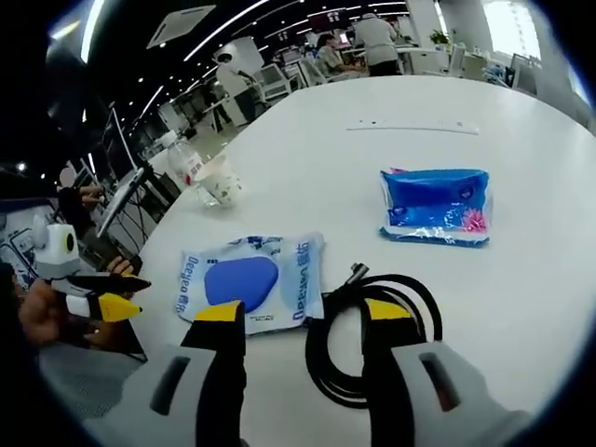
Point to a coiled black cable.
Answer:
(318,352)

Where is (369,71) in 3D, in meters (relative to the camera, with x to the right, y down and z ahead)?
(0.813, -1.782, 1.758)

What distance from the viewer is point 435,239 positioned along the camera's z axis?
6.46 inches

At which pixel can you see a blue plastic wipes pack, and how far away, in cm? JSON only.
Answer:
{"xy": [436, 205], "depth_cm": 17.8}

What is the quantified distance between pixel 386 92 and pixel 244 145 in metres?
0.478

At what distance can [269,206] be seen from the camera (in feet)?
0.982

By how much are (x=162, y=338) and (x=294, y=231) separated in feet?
0.853

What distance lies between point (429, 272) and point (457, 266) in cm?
3.1

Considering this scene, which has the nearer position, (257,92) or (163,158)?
(163,158)

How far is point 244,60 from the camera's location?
3.090m

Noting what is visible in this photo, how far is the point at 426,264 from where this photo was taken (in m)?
0.157

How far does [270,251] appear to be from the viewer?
231mm

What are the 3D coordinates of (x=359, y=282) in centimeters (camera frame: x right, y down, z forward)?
(5.0, 5.3, 15.6)

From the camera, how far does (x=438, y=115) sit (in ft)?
1.025

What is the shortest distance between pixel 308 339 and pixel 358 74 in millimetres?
2489

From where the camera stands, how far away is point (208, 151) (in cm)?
342.3

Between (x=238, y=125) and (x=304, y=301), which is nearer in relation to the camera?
(x=304, y=301)

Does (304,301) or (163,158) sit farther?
(163,158)

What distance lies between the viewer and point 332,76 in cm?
183.2
